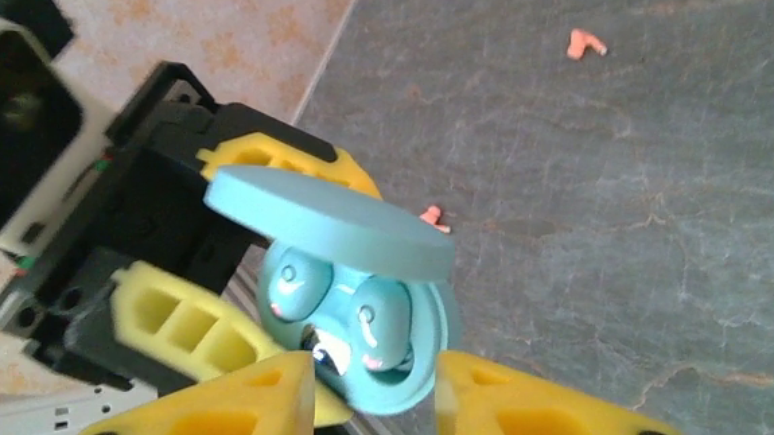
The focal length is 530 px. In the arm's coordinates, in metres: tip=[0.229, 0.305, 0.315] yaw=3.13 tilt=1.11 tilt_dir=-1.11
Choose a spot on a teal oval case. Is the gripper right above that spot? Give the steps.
Teal oval case: at (356, 290)
Spot straight below the gripper: (739, 422)
Gap right in the image ≈ -0.022 m
Gap up in the image ≈ 0.023 m
Image right, in the arm's axes = (cos(yaw), sin(yaw)) = (cos(3.13), sin(3.13)) = (-1.000, 0.012)
Image up, in the arm's axes = (-sin(yaw), cos(yaw)) = (-0.012, -1.000)
Move = gap right × image right + gap up × image up = -0.022 × (-1.000, 0.012) + 0.023 × (-0.012, -1.000) = (0.022, -0.023) m
Goal = tip + move = (0.229, 0.305) + (0.022, -0.023) = (0.251, 0.282) m
Length of the move = √(0.022² + (-0.023)²) = 0.032 m
Lined up (within 0.02 m)? 0.032 ≥ 0.02, so no
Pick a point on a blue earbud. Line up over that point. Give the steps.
Blue earbud: at (302, 279)
Spot straight below the gripper: (739, 422)
Gap right in the image ≈ -0.034 m
Gap up in the image ≈ 0.026 m
Image right, in the arm's axes = (cos(yaw), sin(yaw)) = (cos(3.13), sin(3.13)) = (-1.000, 0.012)
Image up, in the arm's axes = (-sin(yaw), cos(yaw)) = (-0.012, -1.000)
Move = gap right × image right + gap up × image up = -0.034 × (-1.000, 0.012) + 0.026 × (-0.012, -1.000) = (0.034, -0.026) m
Goal = tip + move = (0.229, 0.305) + (0.034, -0.026) = (0.263, 0.279) m
Length of the move = √(0.034² + (-0.026)²) = 0.043 m
Already lined up (within 0.02 m)? 0.043 ≥ 0.02, so no
